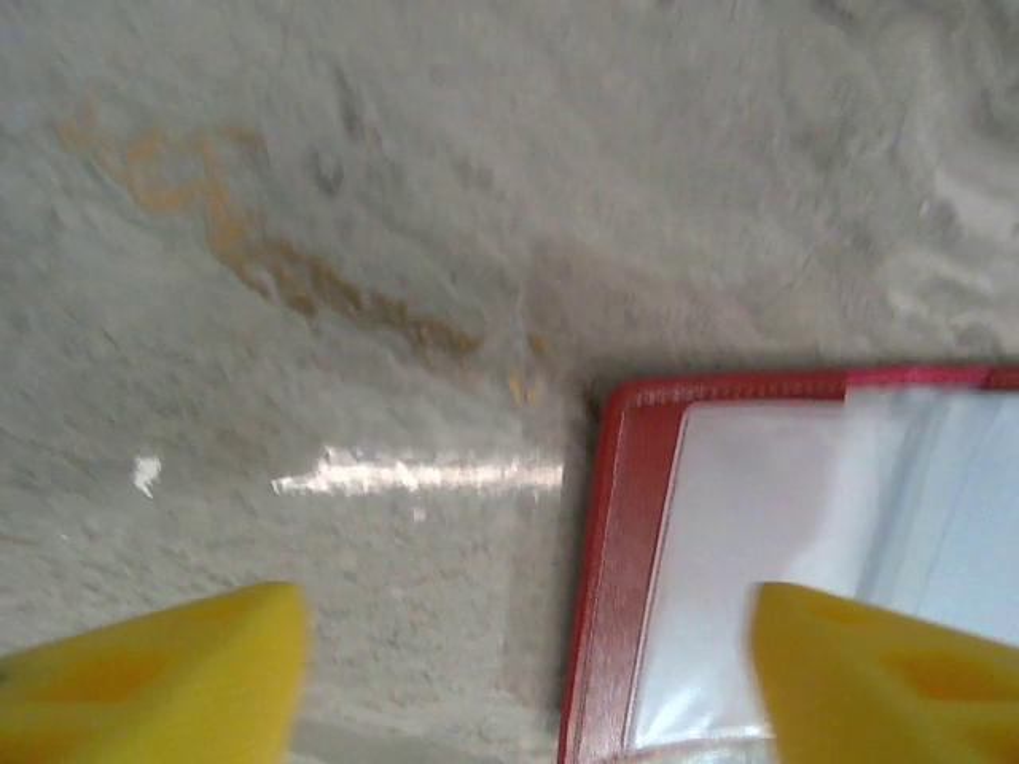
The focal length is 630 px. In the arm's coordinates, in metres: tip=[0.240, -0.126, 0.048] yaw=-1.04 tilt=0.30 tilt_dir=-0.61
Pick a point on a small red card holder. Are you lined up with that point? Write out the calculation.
Small red card holder: at (642, 417)
Where the gripper would land: (476, 497)
Gap right in the picture ≈ 0.035 m
Gap up in the picture ≈ 0.014 m
Picture right, in the arm's axes = (cos(yaw), sin(yaw)) = (cos(-1.04), sin(-1.04)) = (0.506, -0.862)
Picture up, in the arm's axes = (-sin(yaw), cos(yaw)) = (0.862, 0.506)
Move = gap right · picture right + gap up · picture up = 0.035 · (0.506, -0.862) + 0.014 · (0.862, 0.506) = (0.030, -0.023) m
Target = tip + move = (0.240, -0.126) + (0.030, -0.023) = (0.270, -0.149) m
Distance to move = √(0.030² + (-0.023)²) = 0.038 m
Lined up (within 0.02 m)? 0.038 ≥ 0.02, so no
